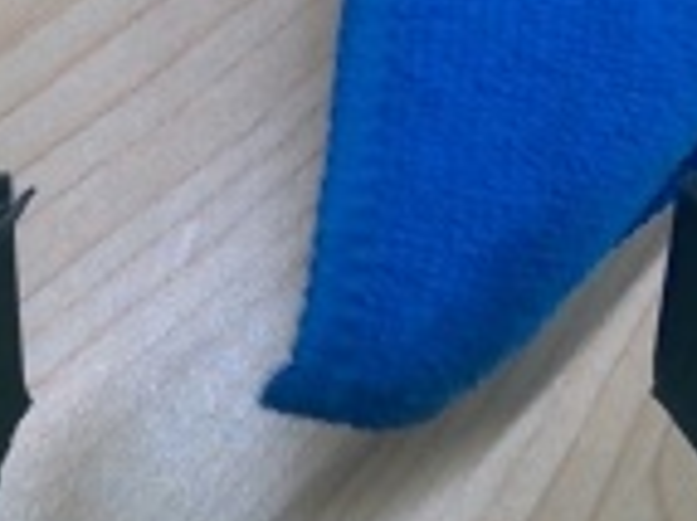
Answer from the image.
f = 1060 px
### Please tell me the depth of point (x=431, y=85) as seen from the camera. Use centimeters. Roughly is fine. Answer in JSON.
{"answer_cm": 13}

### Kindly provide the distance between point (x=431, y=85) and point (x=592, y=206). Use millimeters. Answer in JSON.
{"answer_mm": 24}

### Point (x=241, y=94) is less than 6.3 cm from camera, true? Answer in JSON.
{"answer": false}

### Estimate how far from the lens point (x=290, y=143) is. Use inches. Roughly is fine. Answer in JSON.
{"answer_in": 6}

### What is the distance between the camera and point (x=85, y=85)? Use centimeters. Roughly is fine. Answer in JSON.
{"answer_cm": 15}

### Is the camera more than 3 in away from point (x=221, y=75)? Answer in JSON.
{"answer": true}

